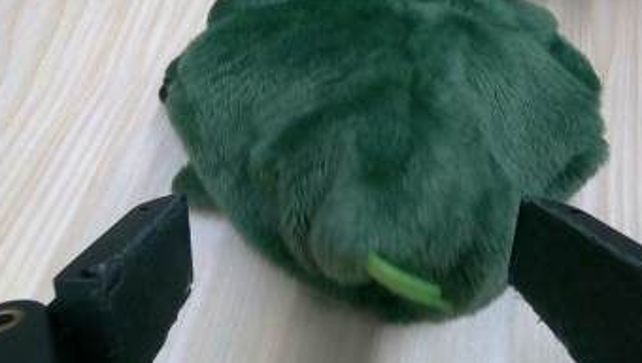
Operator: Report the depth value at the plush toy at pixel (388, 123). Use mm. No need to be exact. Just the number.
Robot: 118
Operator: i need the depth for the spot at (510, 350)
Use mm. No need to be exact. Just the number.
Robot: 156
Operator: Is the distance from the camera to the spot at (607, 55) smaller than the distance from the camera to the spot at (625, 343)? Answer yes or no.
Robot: no
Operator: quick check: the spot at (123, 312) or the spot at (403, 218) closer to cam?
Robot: spot at (123, 312)
